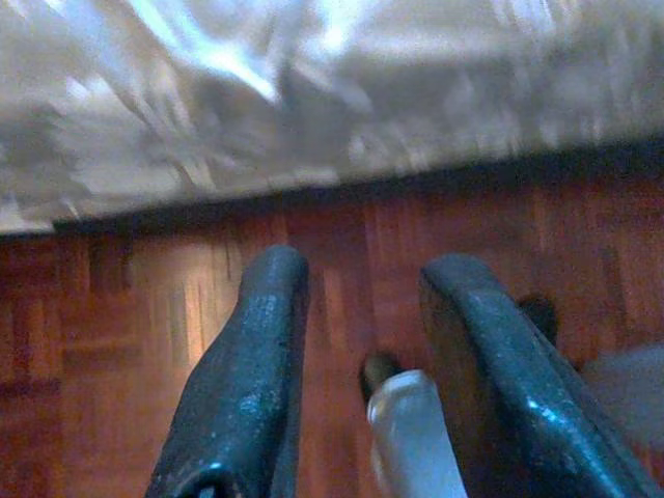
### From this vantage point, how far off is the surface at <277, 253>? No need to be exact.
The surface at <277, 253> has a depth from the camera of 9 centimetres.

### Under 3 centimetres from the camera, the surface at <196, 376>? Answer yes or no.
no

### Estimate how far from the lens the surface at <80, 359> is. No need to be exact.
The range from the camera to the surface at <80, 359> is 67 centimetres.

### With the surface at <14, 144> as zero, what's the depth of the surface at <532, 303>? No need to be exact.
The depth gap between the surface at <14, 144> and the farther surface at <532, 303> is 33 centimetres.

### What is the depth value of the surface at <80, 170>? No need to be exact.
The surface at <80, 170> appears at a camera distance of 37 centimetres.

